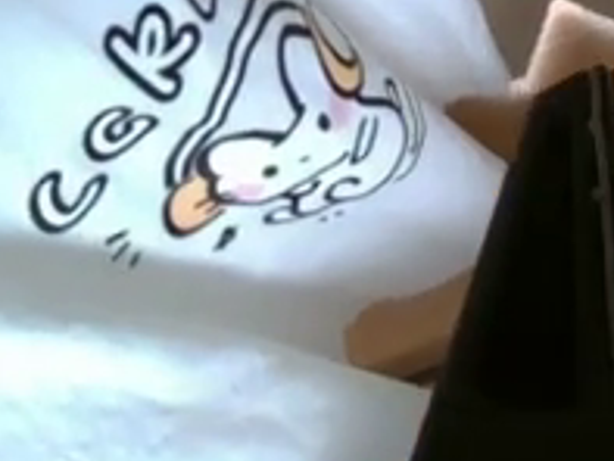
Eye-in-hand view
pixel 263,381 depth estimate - 54 centimeters
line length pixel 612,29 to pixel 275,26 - 78 centimeters
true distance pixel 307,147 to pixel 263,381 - 12 centimeters
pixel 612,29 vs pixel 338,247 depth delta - 49 centimeters
